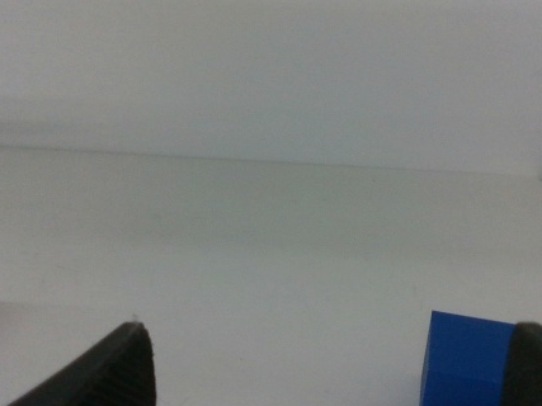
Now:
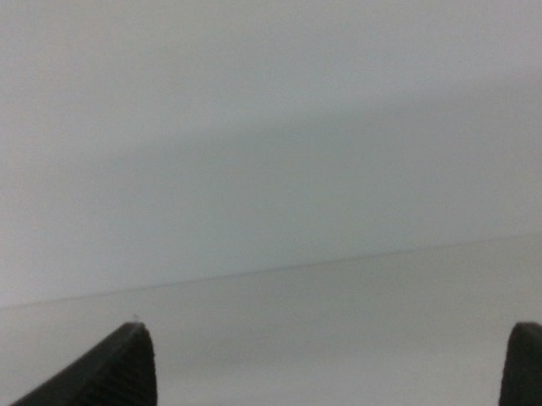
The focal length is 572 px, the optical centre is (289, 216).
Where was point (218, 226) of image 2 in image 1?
[171, 106]
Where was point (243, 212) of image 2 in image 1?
[200, 96]
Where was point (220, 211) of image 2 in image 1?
[175, 89]
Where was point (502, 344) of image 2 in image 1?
[439, 269]
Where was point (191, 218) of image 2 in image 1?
[142, 90]
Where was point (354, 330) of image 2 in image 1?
[293, 233]
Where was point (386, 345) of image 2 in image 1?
[323, 251]
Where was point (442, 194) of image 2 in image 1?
[409, 122]
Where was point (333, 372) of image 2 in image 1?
[264, 266]
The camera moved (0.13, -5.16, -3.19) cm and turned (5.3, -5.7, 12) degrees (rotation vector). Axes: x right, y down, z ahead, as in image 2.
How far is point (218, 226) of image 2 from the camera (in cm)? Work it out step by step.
In image 1: (171, 106)
Lens distortion: small
Corrected for the turn = (171, 106) rotated by (-5.3, 5.7, -12) degrees = (216, 181)
Parallax in y = 181 - 226 = -45 px
Pixels from centre = 181 - 216 = -35 px
Depth = (focal length * move down - pixels from centre * move ahead) / parallax = (572 * (-5.16) - (-35) * (-3.19)) / (-45) = (-2951.52 - 111.65) / (-45) = -3063.17 / (-45) = 68.1 cm
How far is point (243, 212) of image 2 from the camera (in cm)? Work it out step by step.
In image 1: (200, 96)
Lens distortion: small
Corrected for the turn = (200, 96) rotated by (-5.3, 5.7, -12) degrees = (241, 166)
Parallax in y = 166 - 212 = -46 px
Pixels from centre = 166 - 216 = -50 px
Depth = (focal length * move down - pixels from centre * move ahead) / parallax = (572 * (-5.16) - (-50) * (-3.19)) / (-46) = (-2951.52 - 159.5) / (-46) = -3111.02 / (-46) = 67.6 cm
